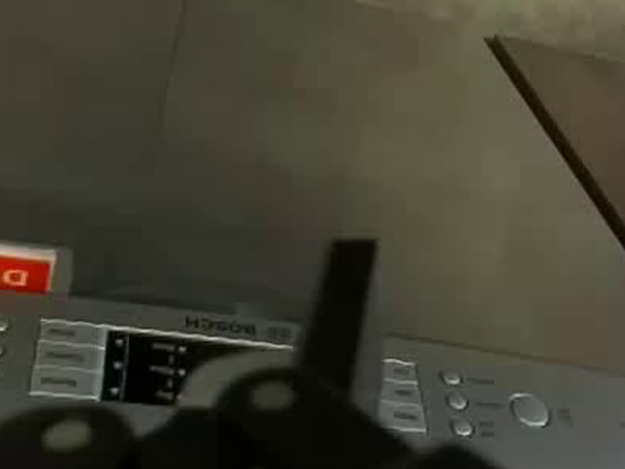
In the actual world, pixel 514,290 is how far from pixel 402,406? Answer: Roughly 15.5cm
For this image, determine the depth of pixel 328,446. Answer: Roughly 11.1cm
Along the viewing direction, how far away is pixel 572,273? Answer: Roughly 70.7cm
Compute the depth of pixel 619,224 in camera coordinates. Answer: Roughly 78.9cm
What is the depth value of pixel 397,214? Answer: Roughly 72.1cm
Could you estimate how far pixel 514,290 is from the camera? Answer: Roughly 67.0cm
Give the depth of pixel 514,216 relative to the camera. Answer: Roughly 76.3cm
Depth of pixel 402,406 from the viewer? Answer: Roughly 54.3cm
